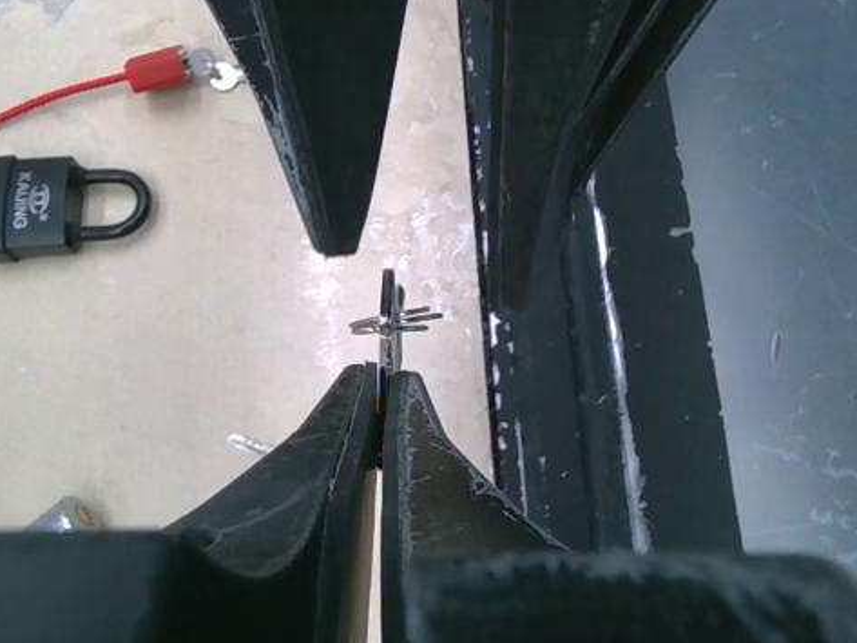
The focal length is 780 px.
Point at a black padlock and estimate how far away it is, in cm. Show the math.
Position in the image: (26, 214)
Endpoints: (61, 158), (61, 254)
Span in the image = 254 - 158 = 96 px
Physical span: about 5.3 cm
Distance from the camera = focal length * physical span / span in the image = 780 * 5.3 / 96 = 43.1 cm
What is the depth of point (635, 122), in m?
0.434
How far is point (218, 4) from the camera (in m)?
0.120
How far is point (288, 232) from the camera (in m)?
0.425
